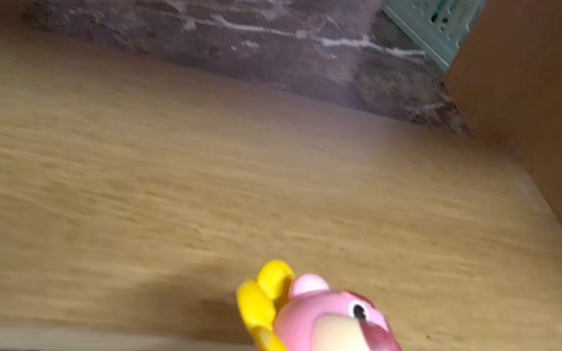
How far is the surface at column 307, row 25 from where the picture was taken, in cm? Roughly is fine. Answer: 39 cm
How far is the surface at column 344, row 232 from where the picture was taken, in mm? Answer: 199 mm
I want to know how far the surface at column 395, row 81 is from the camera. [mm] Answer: 369 mm
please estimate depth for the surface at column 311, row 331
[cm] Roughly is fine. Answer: 9 cm
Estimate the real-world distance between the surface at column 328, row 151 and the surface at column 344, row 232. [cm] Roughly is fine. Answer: 5 cm
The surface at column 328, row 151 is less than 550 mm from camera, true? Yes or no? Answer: Yes
